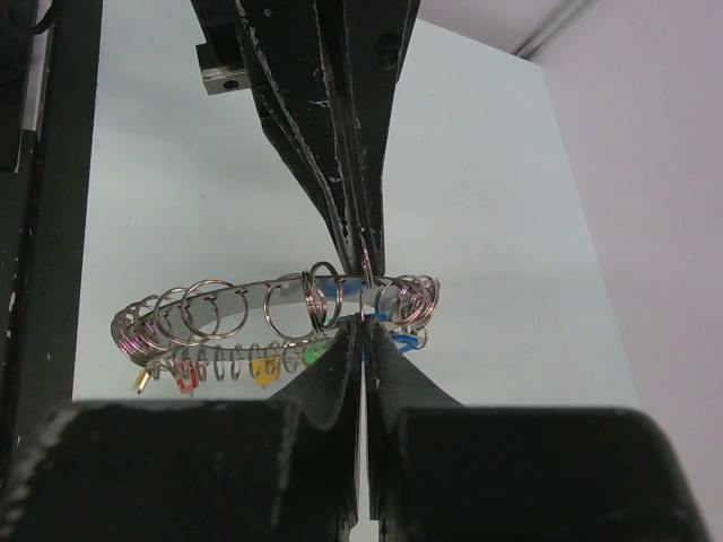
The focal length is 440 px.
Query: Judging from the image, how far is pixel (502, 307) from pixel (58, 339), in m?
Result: 0.47
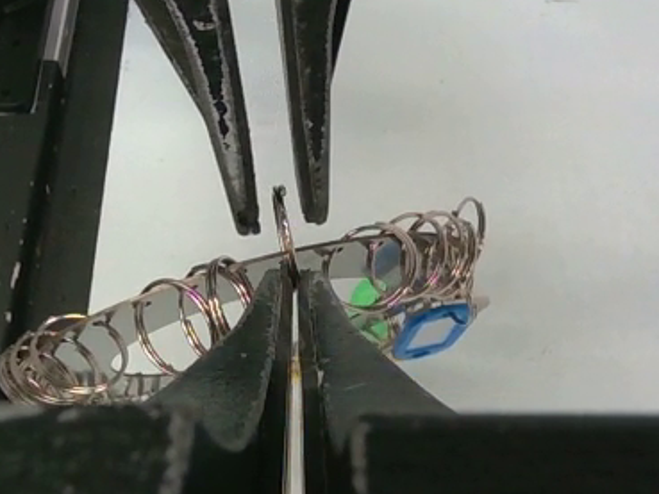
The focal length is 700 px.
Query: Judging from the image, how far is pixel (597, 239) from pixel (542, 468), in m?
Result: 0.43
